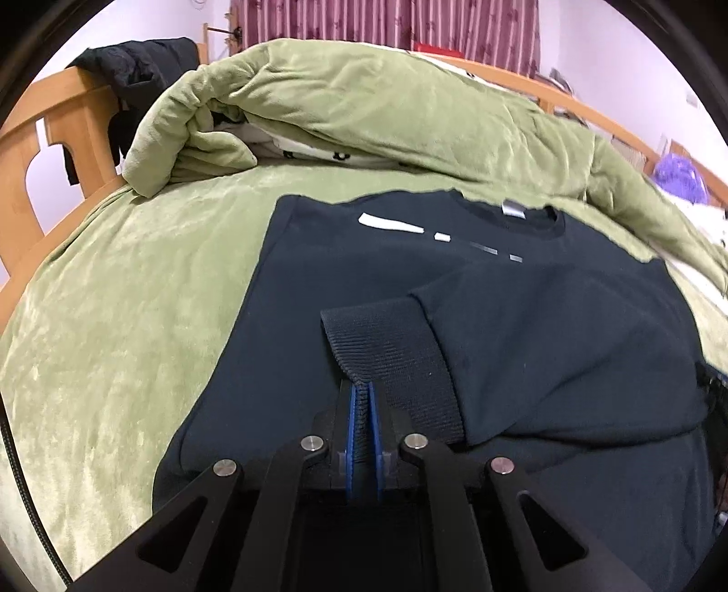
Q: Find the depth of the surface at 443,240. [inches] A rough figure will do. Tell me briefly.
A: The camera is 9 inches from the surface at 443,240.
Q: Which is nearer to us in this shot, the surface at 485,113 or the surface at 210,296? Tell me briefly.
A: Going with the surface at 210,296.
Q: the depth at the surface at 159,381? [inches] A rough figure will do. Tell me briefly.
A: Depth: 6 inches.
